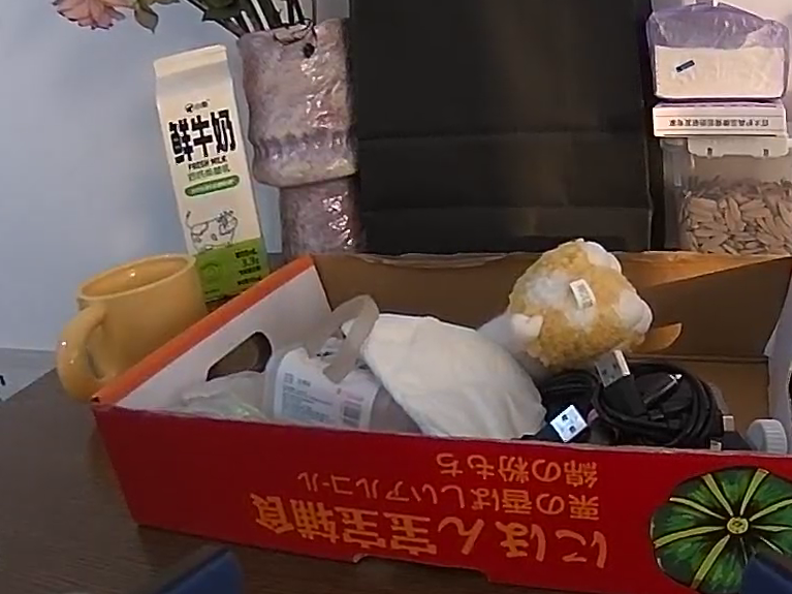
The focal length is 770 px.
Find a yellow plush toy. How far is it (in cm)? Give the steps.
Location: (573, 307)
Opposite edges: (515, 352), (623, 276)
Apparent size = sqrt((623 - 515)**2 + (352 - 276)**2) = 132 px
Real size ~ 6.0 cm
Distance = focal length * real size / apparent size = 770 * 6.0 / 132 = 35.0 cm
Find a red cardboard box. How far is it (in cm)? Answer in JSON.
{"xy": [528, 512], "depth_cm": 28.0}
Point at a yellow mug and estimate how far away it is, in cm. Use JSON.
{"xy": [131, 307], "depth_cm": 48.8}
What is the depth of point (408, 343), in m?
0.37
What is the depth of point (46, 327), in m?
1.06
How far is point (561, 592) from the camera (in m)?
0.29
